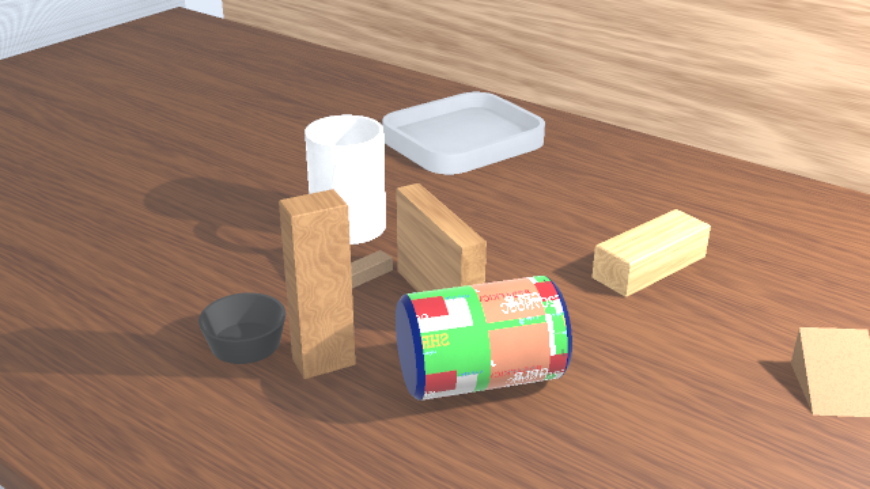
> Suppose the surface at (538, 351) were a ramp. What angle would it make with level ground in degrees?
78°.
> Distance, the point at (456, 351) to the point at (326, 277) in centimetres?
10.3 cm.
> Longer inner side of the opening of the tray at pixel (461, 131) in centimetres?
14.1 cm.
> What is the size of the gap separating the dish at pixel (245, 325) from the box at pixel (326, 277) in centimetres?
1.1 cm.
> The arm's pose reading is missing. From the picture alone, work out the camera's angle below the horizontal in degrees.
31°.
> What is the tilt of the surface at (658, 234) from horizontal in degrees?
0°.
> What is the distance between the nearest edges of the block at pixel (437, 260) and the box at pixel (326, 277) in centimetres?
8.5 cm.
